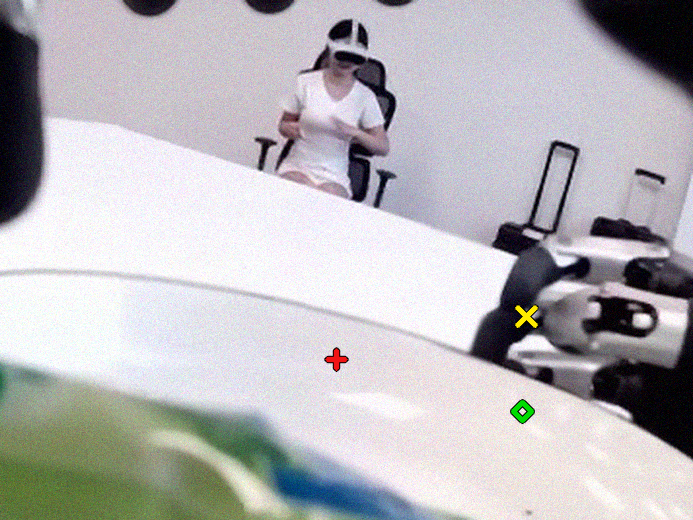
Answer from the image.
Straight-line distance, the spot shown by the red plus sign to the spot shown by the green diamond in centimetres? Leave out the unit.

4.7

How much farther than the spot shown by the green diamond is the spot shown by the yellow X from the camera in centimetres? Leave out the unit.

5.2

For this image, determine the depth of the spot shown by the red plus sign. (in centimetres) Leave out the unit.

19.8

